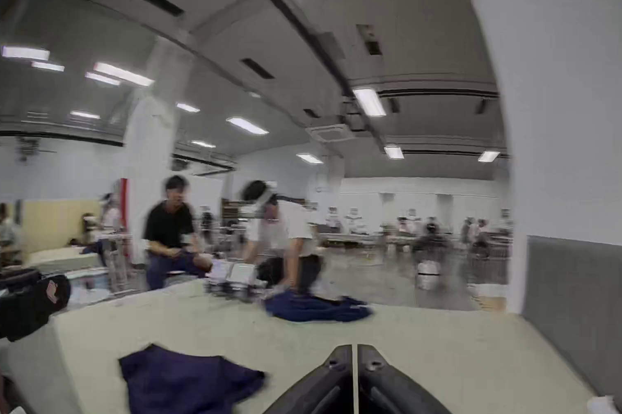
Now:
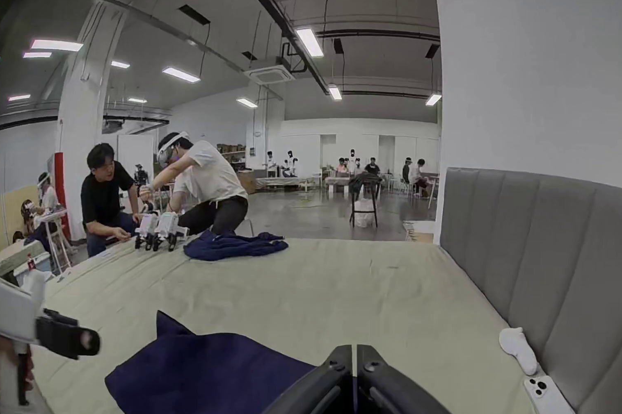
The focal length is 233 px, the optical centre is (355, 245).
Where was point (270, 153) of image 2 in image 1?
[332, 209]
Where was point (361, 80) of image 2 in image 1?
[417, 139]
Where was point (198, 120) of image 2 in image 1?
[263, 171]
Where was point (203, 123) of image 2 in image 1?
[267, 174]
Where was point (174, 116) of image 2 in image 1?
[239, 164]
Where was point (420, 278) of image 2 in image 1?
[509, 351]
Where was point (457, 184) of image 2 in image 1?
[542, 255]
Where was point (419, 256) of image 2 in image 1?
[503, 327]
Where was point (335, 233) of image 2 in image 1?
[400, 295]
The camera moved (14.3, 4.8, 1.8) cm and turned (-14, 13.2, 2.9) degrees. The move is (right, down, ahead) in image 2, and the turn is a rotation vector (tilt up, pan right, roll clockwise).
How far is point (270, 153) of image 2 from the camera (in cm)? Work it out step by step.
Match in image 1: (332, 209)
Lens distortion: too large to triangulate
Depth by eye ≈ 749.5 cm
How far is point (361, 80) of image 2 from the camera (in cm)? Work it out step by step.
Match in image 1: (417, 139)
Lens distortion: too large to triangulate
Depth by eye ≈ 714.1 cm
